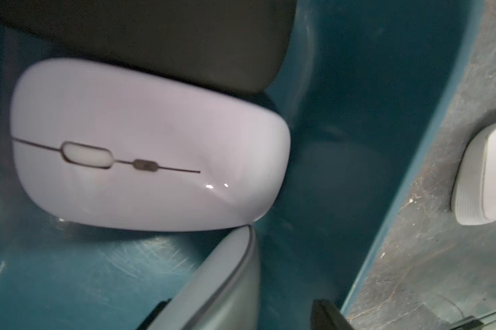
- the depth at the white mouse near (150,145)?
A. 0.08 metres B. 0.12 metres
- A
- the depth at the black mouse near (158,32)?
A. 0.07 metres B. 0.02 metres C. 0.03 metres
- A
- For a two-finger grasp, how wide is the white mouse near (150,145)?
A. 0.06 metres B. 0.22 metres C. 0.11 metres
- A
